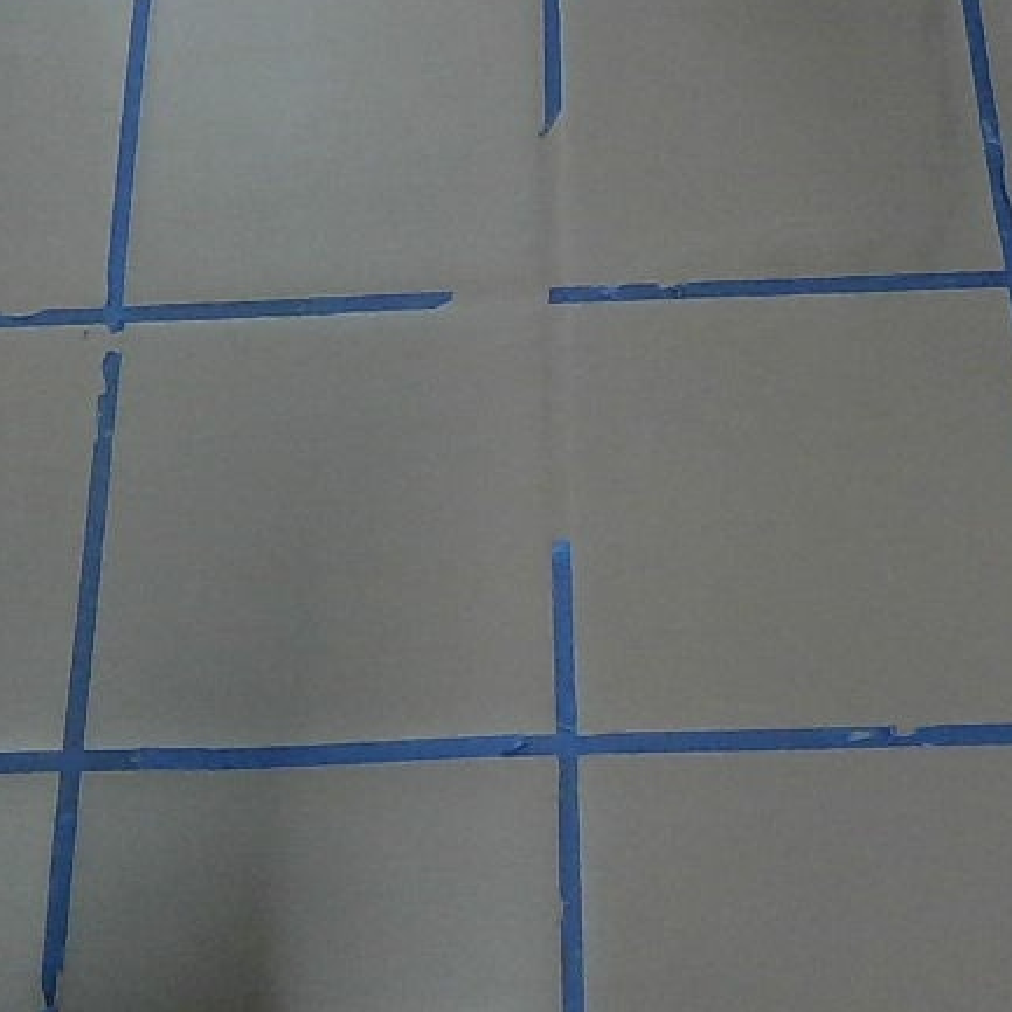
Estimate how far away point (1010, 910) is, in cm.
74.4
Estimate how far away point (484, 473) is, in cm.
84.2
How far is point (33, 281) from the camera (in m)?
0.903
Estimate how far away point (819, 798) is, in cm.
76.7
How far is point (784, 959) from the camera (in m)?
0.739
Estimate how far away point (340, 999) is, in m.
0.742
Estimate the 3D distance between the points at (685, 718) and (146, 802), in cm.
26.2
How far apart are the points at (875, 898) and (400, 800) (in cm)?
22.4
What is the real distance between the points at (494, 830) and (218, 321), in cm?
30.8
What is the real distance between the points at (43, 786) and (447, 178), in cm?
38.1
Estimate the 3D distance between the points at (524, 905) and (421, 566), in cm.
17.0
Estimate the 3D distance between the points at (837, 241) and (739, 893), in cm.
34.3
